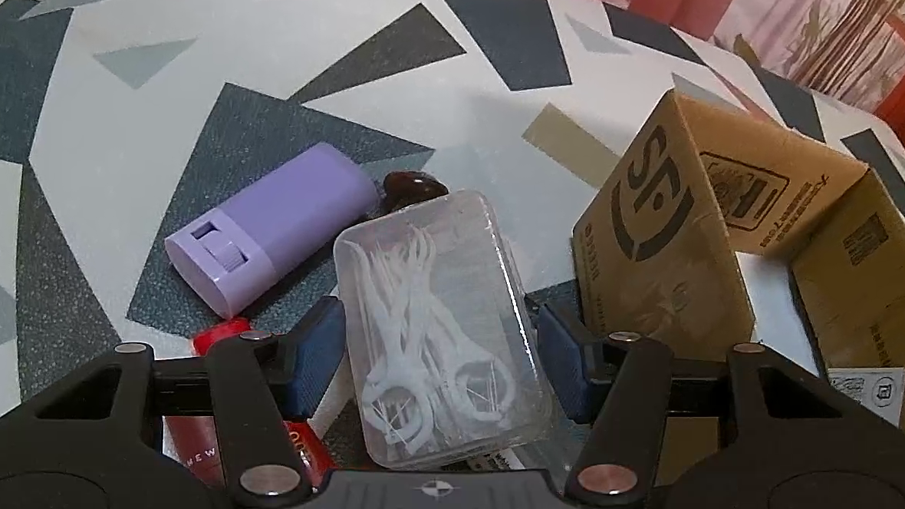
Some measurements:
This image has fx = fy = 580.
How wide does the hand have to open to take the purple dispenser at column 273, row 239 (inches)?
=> 1.4 in
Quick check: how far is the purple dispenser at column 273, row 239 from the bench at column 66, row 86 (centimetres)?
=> 15.4 cm
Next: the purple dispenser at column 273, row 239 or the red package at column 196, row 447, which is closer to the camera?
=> the red package
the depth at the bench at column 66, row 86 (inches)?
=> 9.7 in
